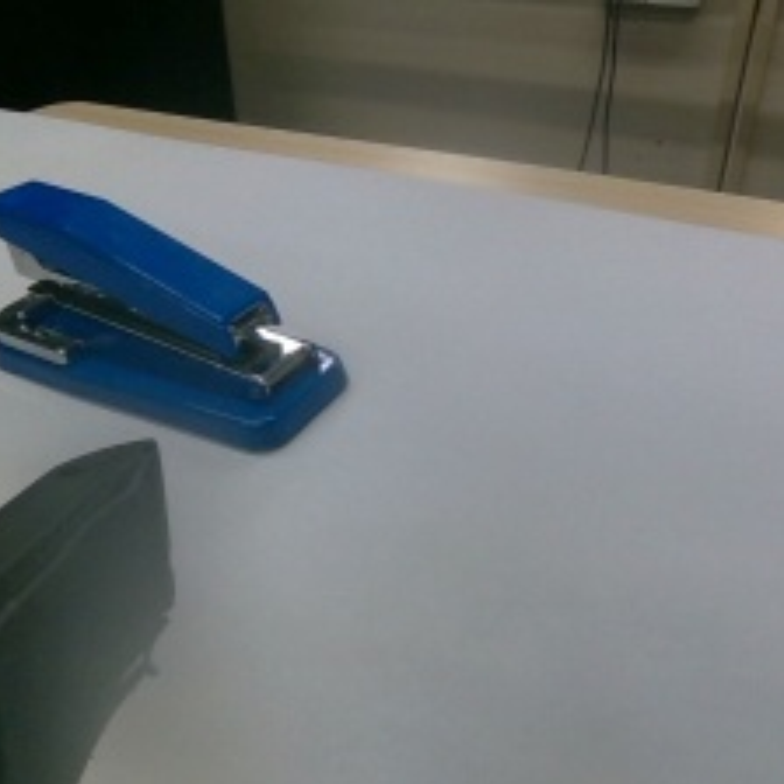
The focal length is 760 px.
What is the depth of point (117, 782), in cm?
15.7
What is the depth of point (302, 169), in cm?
43.2
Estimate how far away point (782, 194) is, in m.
1.392
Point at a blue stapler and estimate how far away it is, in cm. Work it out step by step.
Pixel: (141, 327)
Opposite edges: (124, 408), (181, 246)
Size in pixels = sqrt((181 - 124)^2 + (408 - 246)^2) = 172 px
Actual size: about 5.7 cm
Depth = focal length * actual size / size in pixels = 760 * 5.7 / 172 = 25.2 cm
